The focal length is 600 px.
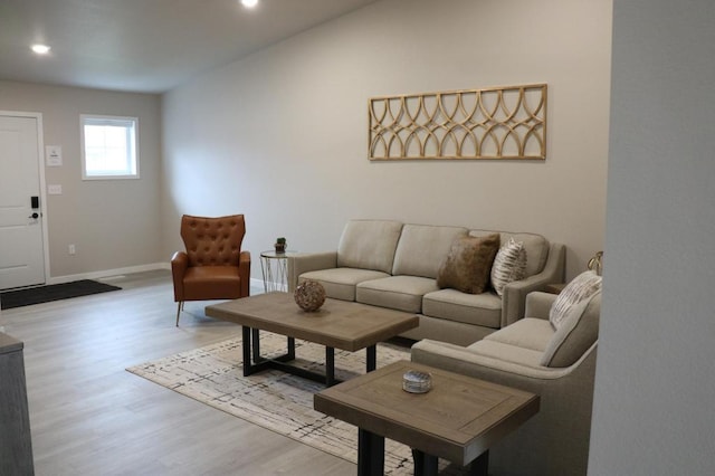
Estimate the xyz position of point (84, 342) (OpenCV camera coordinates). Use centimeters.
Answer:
(-219, 84, 484)

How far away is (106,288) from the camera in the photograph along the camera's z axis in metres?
6.93

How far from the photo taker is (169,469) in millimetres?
2779

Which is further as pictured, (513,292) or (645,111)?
(513,292)

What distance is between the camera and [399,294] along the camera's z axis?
15.0 ft

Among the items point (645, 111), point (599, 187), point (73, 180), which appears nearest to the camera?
point (645, 111)

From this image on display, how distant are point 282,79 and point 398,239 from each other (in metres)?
2.28

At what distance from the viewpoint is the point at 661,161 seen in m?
1.11

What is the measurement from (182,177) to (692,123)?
7.36 m

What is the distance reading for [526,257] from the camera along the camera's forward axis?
4.44 meters

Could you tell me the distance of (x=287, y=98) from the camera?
637 centimetres

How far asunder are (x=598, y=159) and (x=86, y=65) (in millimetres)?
5137

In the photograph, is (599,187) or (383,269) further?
(383,269)

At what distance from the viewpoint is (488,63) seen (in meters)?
4.82

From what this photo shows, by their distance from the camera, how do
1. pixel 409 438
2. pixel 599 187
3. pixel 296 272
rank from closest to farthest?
pixel 409 438 < pixel 599 187 < pixel 296 272

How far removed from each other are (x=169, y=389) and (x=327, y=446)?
130 cm

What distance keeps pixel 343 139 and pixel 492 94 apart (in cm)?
165

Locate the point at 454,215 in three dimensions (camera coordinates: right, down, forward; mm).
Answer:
(826, -196, 5156)

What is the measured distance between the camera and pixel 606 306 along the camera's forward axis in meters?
1.20

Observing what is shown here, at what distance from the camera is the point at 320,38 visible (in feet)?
19.6

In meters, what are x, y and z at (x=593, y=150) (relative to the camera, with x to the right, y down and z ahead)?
(1.70, -0.63, 4.33)

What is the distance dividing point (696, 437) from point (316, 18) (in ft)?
17.5

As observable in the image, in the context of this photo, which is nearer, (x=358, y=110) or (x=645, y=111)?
(x=645, y=111)
